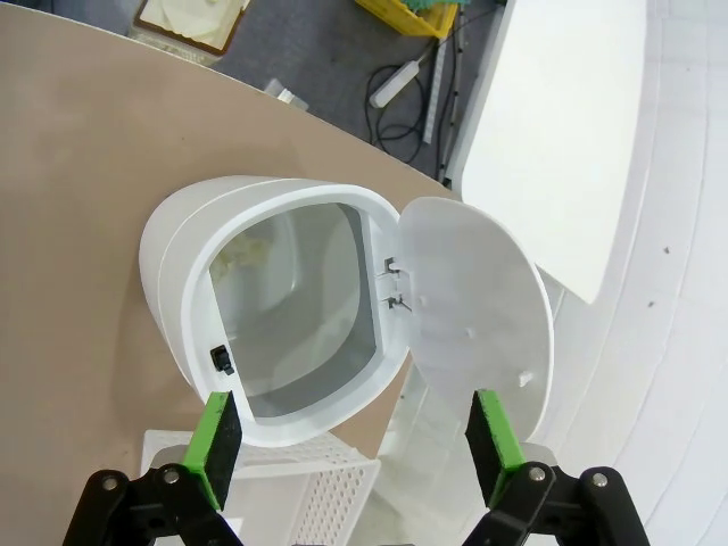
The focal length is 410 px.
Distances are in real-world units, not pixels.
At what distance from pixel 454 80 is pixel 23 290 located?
1.74 meters

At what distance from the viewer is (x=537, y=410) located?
0.467 ft

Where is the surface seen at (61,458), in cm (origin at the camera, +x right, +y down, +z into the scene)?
(-24.0, 13.9, 24.4)

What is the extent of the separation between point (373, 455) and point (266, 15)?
122.6 cm

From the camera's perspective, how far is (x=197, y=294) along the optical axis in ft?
0.53

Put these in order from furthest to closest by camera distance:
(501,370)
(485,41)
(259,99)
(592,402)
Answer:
(485,41) → (592,402) → (259,99) → (501,370)

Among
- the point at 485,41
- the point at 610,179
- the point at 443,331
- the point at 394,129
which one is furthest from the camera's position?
the point at 485,41

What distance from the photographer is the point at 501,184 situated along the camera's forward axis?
1.663ft

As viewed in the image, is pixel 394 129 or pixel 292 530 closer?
pixel 292 530

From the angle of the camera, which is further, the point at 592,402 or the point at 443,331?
the point at 592,402

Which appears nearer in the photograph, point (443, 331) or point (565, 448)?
point (443, 331)

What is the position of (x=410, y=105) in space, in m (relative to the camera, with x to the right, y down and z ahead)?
(0.176, -0.684, 1.481)

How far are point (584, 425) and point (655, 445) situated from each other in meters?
0.25

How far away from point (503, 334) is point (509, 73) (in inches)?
17.63

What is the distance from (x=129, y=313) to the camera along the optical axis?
263 mm

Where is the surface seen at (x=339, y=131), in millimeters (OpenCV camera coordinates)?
(-21, -129, 333)

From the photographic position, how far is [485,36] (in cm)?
166.0

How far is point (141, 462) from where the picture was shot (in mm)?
287

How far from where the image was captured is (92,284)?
0.24 m

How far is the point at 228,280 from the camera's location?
0.999ft

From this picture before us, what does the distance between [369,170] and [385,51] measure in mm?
1242

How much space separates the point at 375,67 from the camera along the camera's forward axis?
1347 mm

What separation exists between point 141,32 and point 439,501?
6.070 feet
